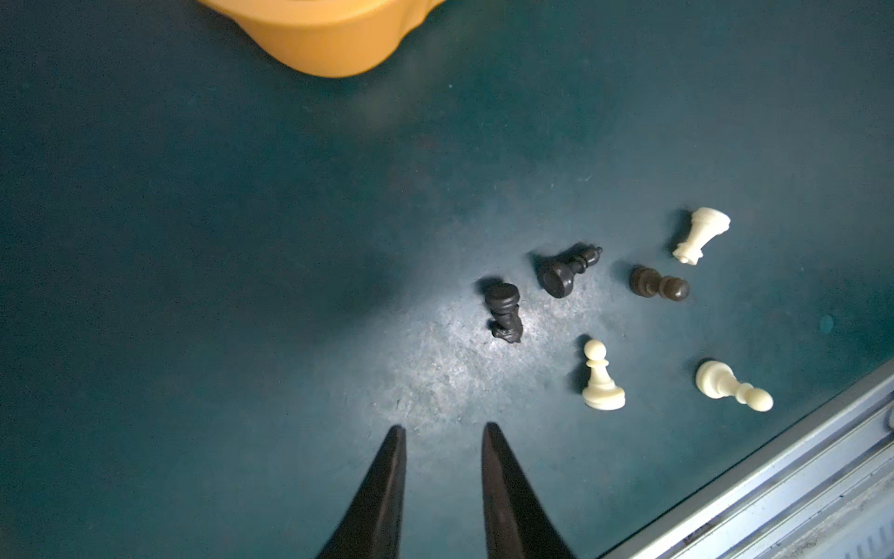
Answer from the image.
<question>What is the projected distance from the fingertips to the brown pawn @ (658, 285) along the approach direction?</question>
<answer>8.3 cm.</answer>
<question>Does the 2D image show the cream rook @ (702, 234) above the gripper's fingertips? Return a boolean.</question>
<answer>True.</answer>
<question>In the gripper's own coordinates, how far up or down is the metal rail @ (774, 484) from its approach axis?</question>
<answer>Move 12.6 cm down.</answer>
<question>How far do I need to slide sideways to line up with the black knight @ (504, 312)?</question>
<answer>3.1 cm right or so.</answer>
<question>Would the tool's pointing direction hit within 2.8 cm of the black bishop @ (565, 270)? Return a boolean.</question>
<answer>false</answer>
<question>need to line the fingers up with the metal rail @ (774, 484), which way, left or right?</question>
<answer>From what I can see, right.</answer>
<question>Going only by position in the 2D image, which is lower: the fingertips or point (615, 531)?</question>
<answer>In the 2D image, point (615, 531) appears lower than the fingertips.</answer>
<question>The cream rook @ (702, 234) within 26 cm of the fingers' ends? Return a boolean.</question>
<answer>true</answer>
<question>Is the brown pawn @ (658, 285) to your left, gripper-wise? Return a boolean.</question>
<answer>false</answer>
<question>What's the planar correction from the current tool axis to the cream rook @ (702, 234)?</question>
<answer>It's 14.1 cm right and 2.8 cm up in the gripper's frame.</answer>
